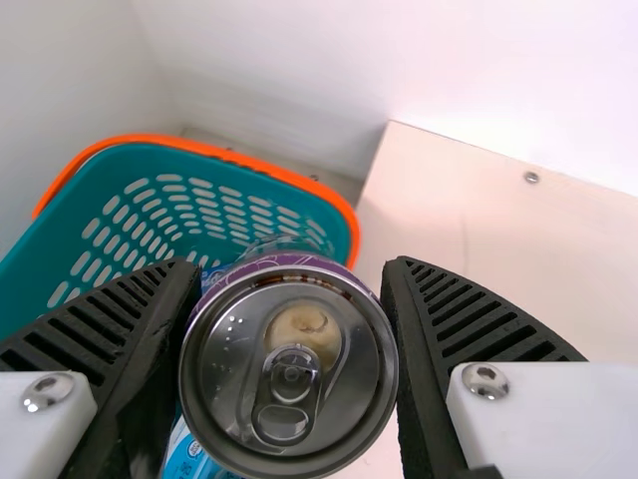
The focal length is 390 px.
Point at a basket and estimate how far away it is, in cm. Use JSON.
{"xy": [152, 199], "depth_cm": 43.3}
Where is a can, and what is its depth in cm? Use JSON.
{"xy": [289, 359], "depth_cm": 9.4}
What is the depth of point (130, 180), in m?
0.394
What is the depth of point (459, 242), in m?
0.394
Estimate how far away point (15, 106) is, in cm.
35.9
